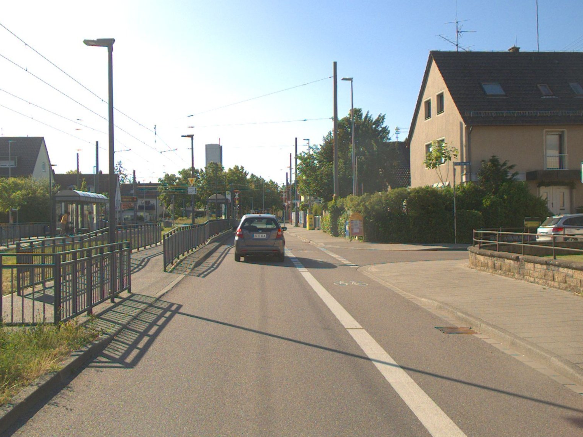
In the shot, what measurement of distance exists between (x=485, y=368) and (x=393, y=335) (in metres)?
1.82

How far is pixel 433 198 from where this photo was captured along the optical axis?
30260mm

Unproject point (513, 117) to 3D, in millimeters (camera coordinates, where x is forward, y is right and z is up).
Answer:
(33185, 11828, 5137)

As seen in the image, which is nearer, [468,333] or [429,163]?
[468,333]

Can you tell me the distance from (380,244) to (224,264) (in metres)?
13.0

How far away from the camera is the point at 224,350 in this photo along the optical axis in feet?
23.0

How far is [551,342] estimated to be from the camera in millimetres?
7141

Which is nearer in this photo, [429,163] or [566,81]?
[566,81]

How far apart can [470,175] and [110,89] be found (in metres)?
25.2

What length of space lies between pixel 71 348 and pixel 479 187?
27.8 metres

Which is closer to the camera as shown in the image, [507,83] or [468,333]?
[468,333]

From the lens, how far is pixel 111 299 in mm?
9986

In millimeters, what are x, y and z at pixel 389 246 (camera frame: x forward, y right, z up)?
(29244, 4600, -1272)

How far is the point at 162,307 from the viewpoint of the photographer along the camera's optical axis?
33.5 feet

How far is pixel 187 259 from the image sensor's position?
62.9ft

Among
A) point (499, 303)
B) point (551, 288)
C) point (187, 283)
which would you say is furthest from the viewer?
point (187, 283)

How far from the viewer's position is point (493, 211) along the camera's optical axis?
99.0 ft

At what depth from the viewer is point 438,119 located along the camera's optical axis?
36715 millimetres

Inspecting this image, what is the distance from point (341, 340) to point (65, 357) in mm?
3286

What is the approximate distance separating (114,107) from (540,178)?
27.7 m

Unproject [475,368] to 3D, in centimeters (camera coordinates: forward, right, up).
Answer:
(635, 188, -146)

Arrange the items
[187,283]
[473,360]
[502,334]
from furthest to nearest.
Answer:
[187,283]
[502,334]
[473,360]

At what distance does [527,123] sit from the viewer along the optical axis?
3285 centimetres
